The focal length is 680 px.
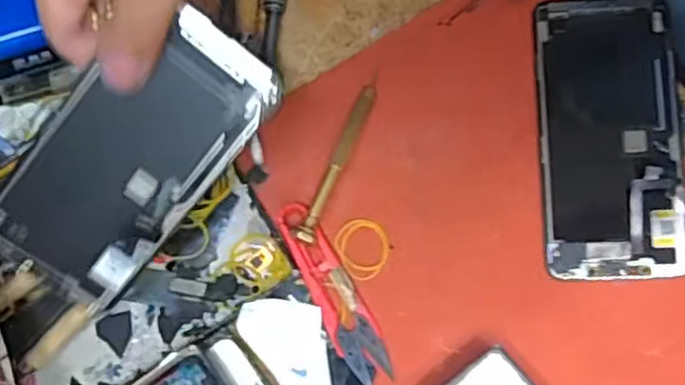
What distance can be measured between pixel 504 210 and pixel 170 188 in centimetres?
16.9

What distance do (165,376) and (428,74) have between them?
206mm

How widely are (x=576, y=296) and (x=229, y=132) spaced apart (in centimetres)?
19.2

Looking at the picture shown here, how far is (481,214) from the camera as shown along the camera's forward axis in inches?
13.84

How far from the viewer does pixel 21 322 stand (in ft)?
1.241

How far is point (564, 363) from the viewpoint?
0.328 meters

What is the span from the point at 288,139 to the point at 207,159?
5.2cm

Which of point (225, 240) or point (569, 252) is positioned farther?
point (225, 240)

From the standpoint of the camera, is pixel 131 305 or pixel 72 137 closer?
pixel 72 137

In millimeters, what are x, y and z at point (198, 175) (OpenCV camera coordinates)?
(-69, -8, 343)

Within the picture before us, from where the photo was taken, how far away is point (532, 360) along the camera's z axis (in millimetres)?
331

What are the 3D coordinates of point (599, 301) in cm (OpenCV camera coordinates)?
(13.2, 5.6, 33.2)

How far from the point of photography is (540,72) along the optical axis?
0.362 m

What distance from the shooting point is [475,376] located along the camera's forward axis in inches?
12.47

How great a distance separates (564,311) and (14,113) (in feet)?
1.057

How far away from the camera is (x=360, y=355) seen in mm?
341

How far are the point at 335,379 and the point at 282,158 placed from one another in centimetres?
12.1

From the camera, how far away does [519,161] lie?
35.2 cm

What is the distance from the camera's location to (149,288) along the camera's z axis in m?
0.371

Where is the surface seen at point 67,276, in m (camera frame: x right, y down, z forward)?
(-0.136, 0.043, 0.355)
